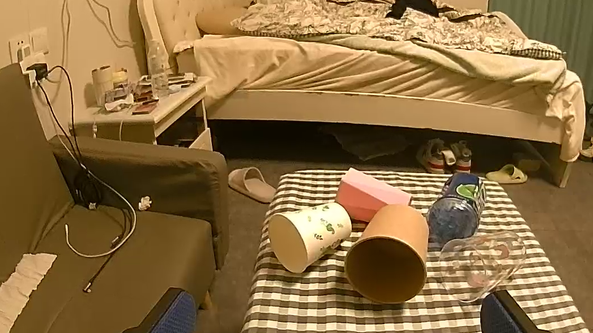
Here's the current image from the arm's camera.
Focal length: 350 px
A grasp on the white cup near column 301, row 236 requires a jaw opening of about 5.7 cm.
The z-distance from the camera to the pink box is 45.8 cm.
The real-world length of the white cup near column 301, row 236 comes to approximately 9.7 cm.
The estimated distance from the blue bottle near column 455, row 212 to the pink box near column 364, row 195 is 12.1 cm.
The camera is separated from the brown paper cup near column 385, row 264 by 38.2 cm.
